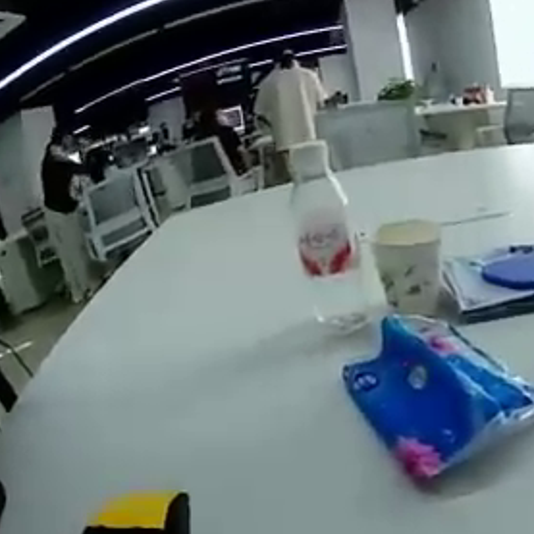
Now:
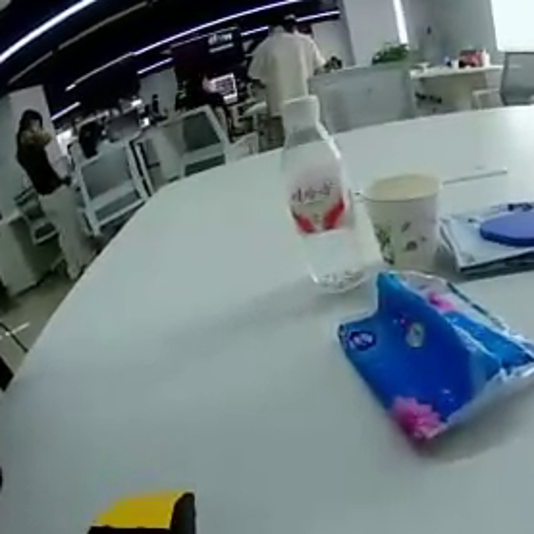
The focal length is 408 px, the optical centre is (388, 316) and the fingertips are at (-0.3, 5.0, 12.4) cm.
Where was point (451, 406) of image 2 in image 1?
[451, 447]
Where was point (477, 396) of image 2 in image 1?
[476, 437]
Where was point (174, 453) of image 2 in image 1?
[180, 482]
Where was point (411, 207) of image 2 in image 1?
[415, 252]
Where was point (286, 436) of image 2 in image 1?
[291, 471]
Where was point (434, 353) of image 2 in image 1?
[436, 395]
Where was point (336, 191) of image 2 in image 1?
[343, 236]
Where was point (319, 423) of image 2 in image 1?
[323, 460]
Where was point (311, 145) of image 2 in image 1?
[319, 189]
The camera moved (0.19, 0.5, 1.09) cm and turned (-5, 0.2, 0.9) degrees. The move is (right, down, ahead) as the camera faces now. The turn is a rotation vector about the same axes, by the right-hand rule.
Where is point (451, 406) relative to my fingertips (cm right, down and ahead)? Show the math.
Match in image 1: (451, 447)
Lens distortion: small
Corrected for the turn = (451, 447) rotated by (5, -0.2, -0.9) degrees = (450, 408)
Shift in y = 408 - 406 = 2 px, too small to triangulate
Depth by eye ≈ 23.1 cm
Right of the camera ≈ 3.6 cm
Down from the camera ≈ 5.3 cm
Offset = (right, down, depth) - fingertips = (3.6, 5.3, 23.1) - (-0.3, 5.0, 12.4) = (3.9, 0.3, 10.7) cm
Between the fingers? no
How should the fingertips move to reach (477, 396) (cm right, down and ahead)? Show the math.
Match in image 1: (476, 437)
Lens distortion: small
Corrected for the turn = (476, 437) rotated by (5, -0.2, -0.9) degrees = (474, 398)
Shift in x = 474 - 477 = -3 px, too small to triangulate
Depth by eye ≈ 22.3 cm
Right of the camera ≈ 5.0 cm
Down from the camera ≈ 4.5 cm
Offset = (right, down, depth) - fingertips = (5.0, 4.5, 22.3) - (-0.3, 5.0, 12.4) = (5.3, -0.5, 9.9) cm
Between the fingers? no
